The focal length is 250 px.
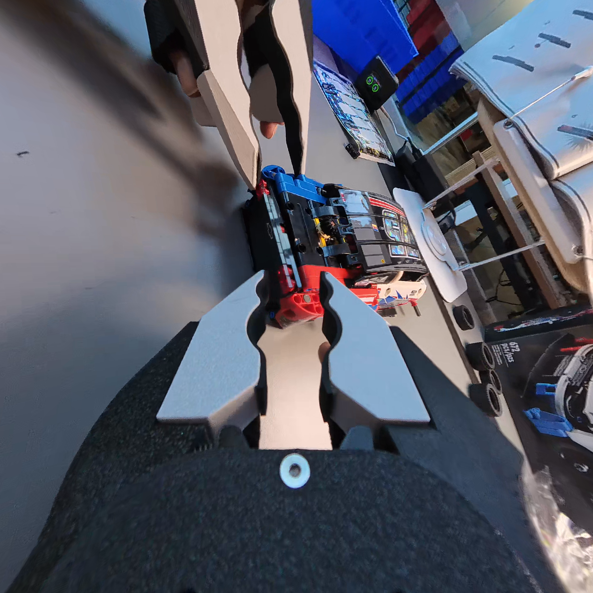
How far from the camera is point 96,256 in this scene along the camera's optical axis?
0.430ft

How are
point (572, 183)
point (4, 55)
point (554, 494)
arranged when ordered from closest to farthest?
1. point (4, 55)
2. point (572, 183)
3. point (554, 494)

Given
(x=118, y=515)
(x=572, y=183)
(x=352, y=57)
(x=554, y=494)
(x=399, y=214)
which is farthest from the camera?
(x=352, y=57)

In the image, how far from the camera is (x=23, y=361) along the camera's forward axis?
0.337 ft

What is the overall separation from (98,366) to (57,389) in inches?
0.60

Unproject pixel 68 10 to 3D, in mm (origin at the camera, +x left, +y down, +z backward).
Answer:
(155, -194, -169)

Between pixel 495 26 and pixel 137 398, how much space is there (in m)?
5.247

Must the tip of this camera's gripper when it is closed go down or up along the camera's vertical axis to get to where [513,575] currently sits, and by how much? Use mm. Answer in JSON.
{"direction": "down", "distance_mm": 57}

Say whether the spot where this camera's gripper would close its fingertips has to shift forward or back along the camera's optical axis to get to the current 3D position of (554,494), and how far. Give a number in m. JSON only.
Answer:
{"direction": "forward", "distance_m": 0.214}

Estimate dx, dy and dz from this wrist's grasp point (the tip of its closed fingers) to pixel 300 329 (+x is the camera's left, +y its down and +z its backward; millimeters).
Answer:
(-3, 41, -49)

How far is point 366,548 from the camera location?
0.040m

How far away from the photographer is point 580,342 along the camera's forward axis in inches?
14.70

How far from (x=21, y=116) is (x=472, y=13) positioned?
5335 mm

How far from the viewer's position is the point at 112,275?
133mm

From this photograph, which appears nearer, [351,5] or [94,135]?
[94,135]

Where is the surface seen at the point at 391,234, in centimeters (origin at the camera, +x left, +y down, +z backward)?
(-7.8, -5.1, -20.4)

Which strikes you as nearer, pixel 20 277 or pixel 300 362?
pixel 20 277

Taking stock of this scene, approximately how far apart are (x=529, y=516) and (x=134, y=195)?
0.536 m

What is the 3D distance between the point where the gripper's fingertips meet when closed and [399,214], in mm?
135

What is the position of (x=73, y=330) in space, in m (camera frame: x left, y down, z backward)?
(0.103, 0.016, -0.116)

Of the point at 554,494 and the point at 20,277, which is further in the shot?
the point at 554,494

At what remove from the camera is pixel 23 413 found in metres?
0.098

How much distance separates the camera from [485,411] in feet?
1.101

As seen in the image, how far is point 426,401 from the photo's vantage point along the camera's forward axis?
67 millimetres

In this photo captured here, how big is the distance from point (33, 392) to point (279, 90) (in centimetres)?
21.8

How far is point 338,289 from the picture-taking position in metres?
0.115

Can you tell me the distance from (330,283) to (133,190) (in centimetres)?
13.7
